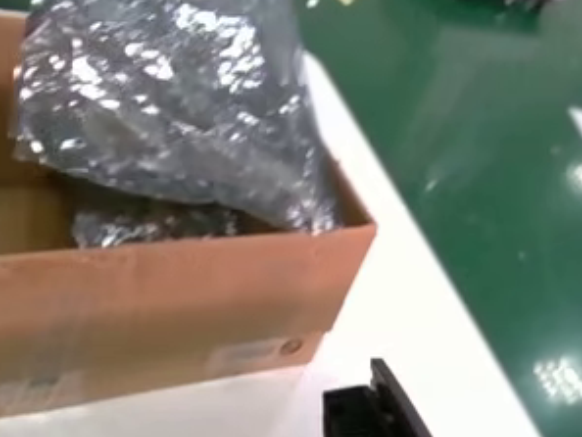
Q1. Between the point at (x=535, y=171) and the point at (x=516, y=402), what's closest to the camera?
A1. The point at (x=516, y=402).

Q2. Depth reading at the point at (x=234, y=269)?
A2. 0.525 m.

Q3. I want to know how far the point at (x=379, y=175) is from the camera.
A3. 0.903 m.

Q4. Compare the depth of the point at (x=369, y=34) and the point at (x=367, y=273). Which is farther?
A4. The point at (x=369, y=34).

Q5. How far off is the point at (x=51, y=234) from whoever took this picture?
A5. 0.682 m.

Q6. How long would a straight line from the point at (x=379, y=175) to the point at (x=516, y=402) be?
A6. 0.327 m.

